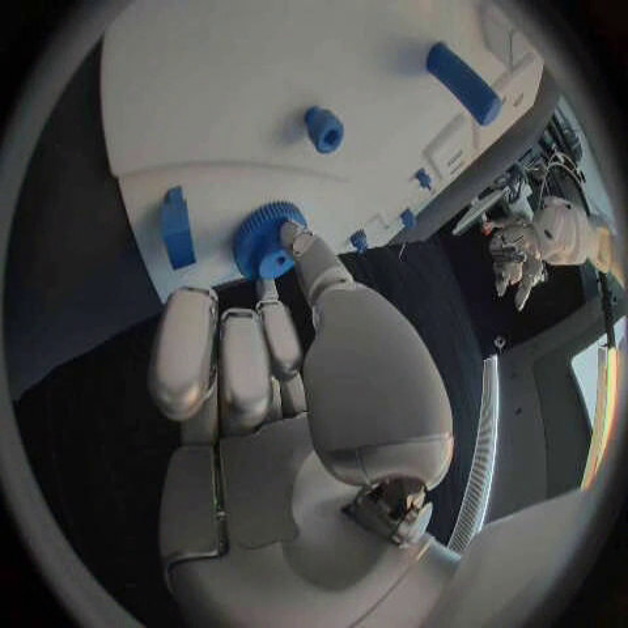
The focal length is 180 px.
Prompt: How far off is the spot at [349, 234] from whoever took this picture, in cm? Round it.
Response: 22 cm.

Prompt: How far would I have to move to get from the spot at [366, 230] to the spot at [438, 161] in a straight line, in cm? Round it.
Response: 13 cm.

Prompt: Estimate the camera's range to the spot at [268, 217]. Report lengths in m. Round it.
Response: 0.11 m.

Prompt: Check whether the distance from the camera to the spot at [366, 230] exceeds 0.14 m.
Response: Yes.

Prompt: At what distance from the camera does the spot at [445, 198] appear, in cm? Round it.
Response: 28 cm.

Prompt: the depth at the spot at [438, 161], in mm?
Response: 133 mm.

